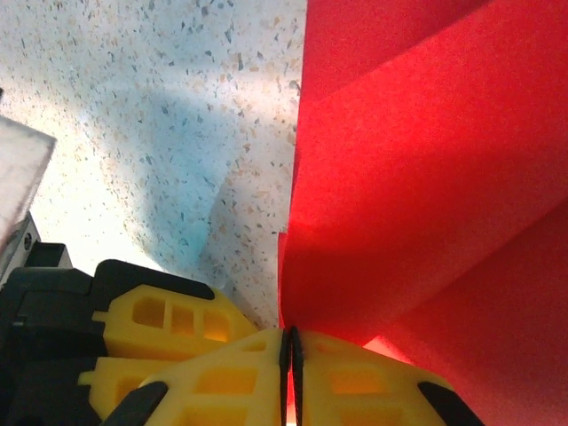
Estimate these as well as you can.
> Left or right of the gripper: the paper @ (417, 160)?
right
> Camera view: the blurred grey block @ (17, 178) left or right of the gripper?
left
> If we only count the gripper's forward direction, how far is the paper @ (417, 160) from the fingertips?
0.006 m
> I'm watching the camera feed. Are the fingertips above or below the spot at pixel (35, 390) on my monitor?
above
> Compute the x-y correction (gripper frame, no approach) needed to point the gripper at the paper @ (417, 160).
0.028 m to the right, 0.050 m up
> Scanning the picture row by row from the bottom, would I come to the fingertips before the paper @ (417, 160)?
yes
